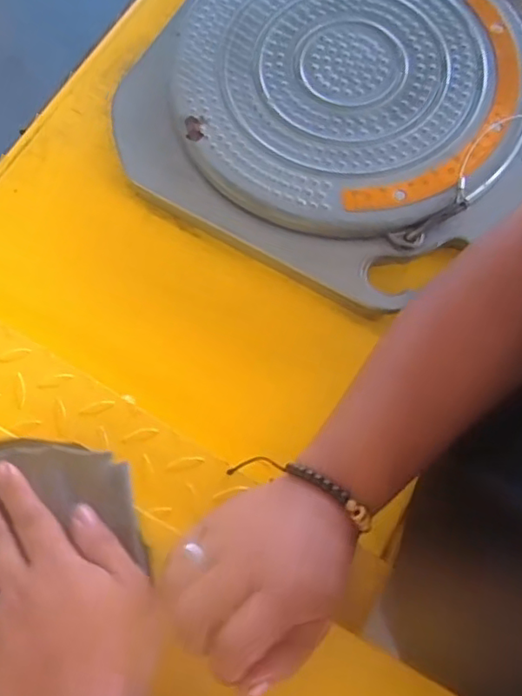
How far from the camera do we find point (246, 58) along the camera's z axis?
0.550 meters

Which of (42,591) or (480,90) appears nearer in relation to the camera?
(42,591)

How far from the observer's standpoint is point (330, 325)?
21.16 inches

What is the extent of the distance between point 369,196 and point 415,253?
0.063 m

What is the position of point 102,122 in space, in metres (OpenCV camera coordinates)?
(-0.161, -0.232, 0.593)

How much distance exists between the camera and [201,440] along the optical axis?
52.1 cm

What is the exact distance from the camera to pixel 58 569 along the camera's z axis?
36.5 centimetres

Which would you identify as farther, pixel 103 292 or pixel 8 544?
pixel 103 292

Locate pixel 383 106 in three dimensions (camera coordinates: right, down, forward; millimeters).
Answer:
(110, -220, 531)

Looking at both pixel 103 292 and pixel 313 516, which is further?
pixel 103 292

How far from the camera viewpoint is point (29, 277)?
552 mm

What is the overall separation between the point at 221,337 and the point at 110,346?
0.100 metres

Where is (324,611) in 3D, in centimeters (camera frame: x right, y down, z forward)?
(3.5, 14.5, 34.9)

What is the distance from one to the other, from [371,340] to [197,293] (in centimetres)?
16.1

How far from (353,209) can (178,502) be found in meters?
0.279

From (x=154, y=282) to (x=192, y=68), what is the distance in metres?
0.205

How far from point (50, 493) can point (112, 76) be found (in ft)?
1.458

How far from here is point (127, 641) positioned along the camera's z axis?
1.155 ft

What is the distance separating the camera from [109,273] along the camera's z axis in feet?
1.820

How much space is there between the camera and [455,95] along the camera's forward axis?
1.748 ft

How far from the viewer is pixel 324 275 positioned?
52.0 centimetres
